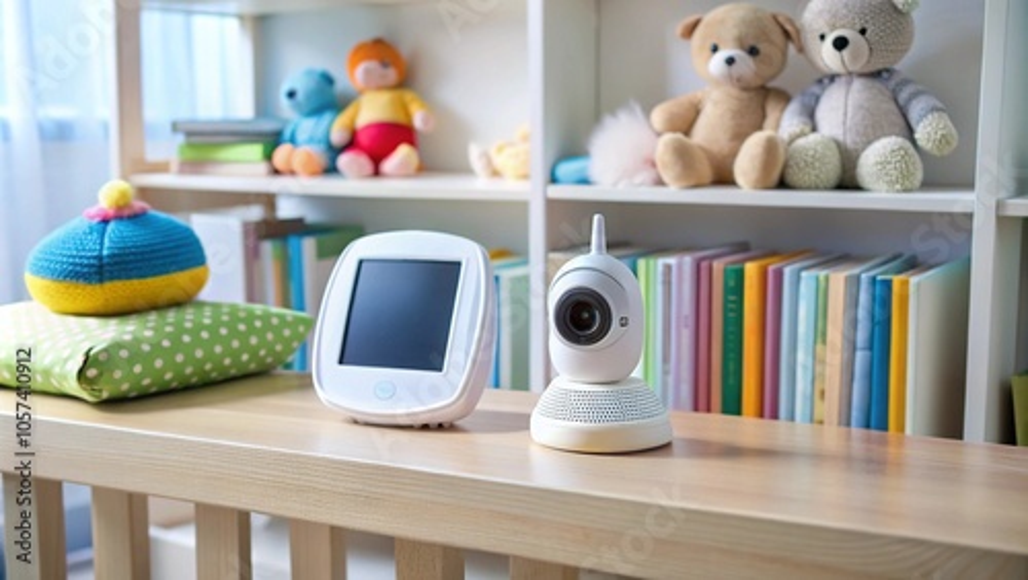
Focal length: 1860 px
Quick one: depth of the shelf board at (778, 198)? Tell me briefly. Maybe 2.36m.
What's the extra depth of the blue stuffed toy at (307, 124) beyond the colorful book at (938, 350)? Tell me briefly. 0.53m farther.
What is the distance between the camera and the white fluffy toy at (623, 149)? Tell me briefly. It's 2.48m away.
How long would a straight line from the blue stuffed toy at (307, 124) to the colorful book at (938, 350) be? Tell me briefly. Roughly 1.06m.
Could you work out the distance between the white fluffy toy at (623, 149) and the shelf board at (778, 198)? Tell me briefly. About 0.23m apart.
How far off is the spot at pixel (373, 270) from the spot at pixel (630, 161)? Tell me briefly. I get 0.46m.
